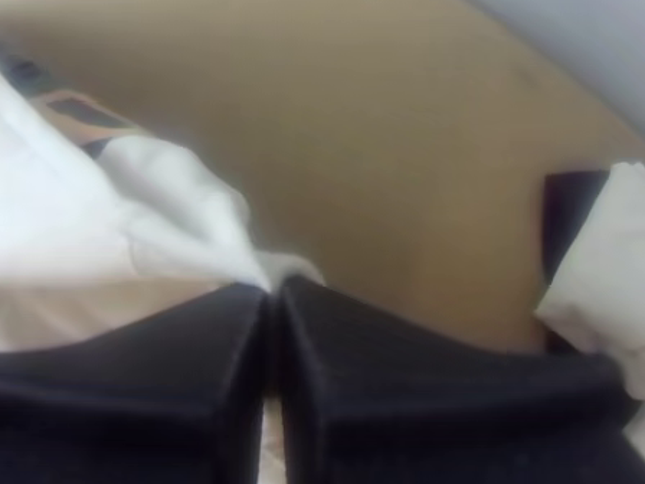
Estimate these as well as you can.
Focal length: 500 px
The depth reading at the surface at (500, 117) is 37.2 cm.
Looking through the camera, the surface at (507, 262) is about 33.6 cm away.
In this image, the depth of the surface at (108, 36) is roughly 32.3 cm.
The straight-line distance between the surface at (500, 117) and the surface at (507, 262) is 12.0 cm.
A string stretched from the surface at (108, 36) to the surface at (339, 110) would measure 18.3 cm.
